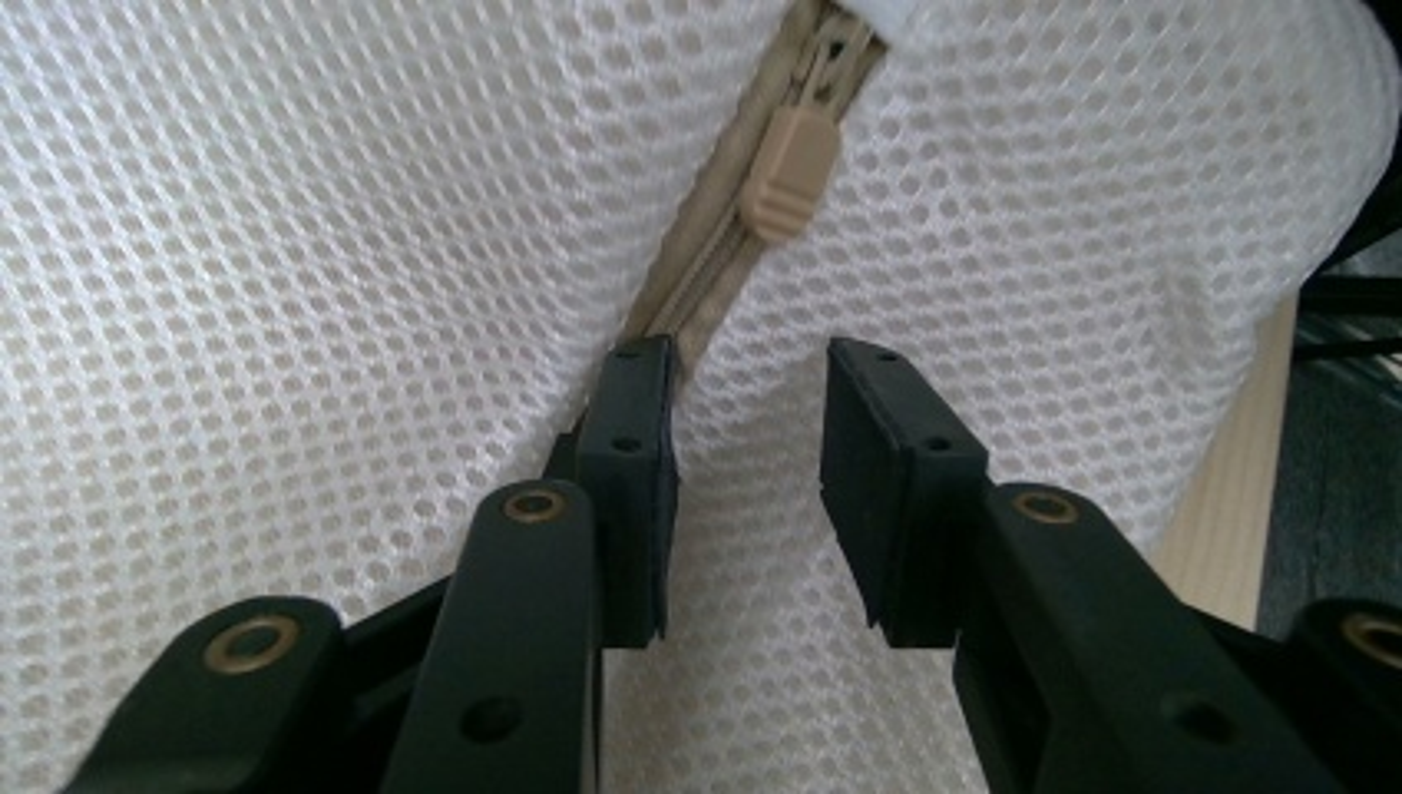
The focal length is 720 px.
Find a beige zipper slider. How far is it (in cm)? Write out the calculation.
Position in the image: (795, 157)
Opposite edges: (776, 114), (837, 141)
Size in pixels = sqrt((837 - 776)^2 + (141 - 114)^2) = 67 px
True size: about 1.1 cm
Depth = focal length * true size / size in pixels = 720 * 1.1 / 67 = 11.8 cm
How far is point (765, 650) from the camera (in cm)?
12.0
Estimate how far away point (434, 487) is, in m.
0.113
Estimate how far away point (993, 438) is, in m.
0.119
